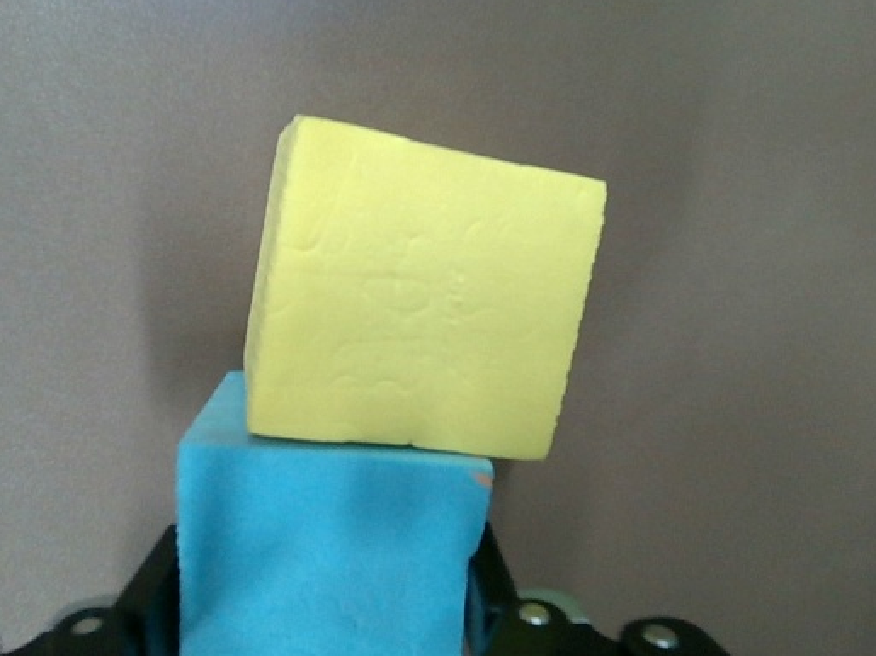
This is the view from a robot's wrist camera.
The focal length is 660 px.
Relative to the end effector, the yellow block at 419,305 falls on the right.
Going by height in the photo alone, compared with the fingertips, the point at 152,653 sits lower.
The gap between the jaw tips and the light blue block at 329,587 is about 0.04 m.
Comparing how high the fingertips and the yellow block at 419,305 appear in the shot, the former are lower.
